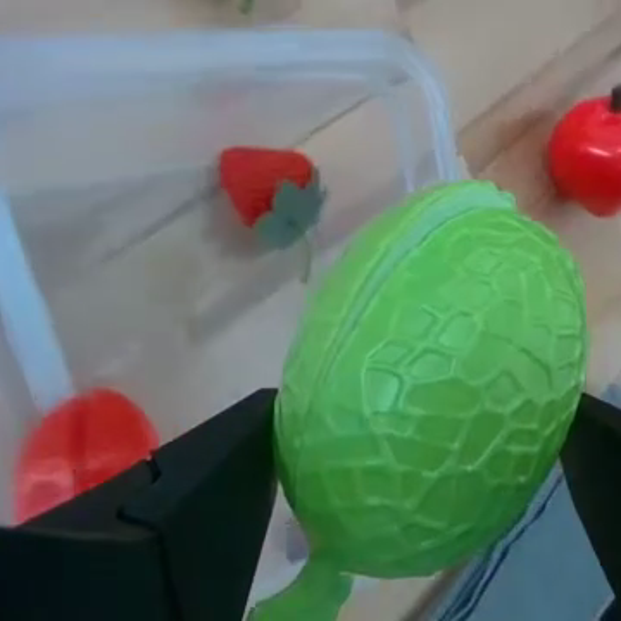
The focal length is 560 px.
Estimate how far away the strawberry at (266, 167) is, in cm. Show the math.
Real span ≈ 2.9 cm
Endpoints: (229, 195), (290, 150)
Span in the image = √((290 - 229)² + (195 - 150)²) = 76 px
Distance from the camera = focal length · real span / span in the image = 560 · 2.9 / 76 = 21.4 cm
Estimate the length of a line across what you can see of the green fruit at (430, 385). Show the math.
Real span ≈ 6.3 cm
Endpoints: (412, 574), (450, 184)
Span in the image = √((450 - 412)² + (574 - 184)²) = 392 px
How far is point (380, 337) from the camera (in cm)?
8.1
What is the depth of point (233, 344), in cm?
22.1
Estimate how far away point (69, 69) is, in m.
0.182
